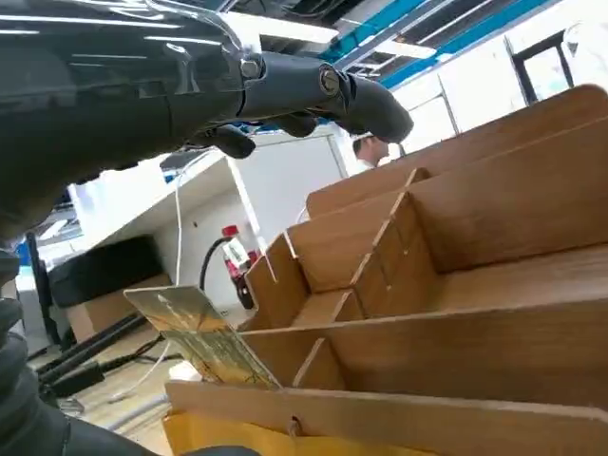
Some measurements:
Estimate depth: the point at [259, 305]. About 244 mm.
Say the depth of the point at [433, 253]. It's about 224 mm away.
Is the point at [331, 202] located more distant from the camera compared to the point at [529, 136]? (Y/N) Y
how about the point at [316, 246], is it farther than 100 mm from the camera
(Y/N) Y
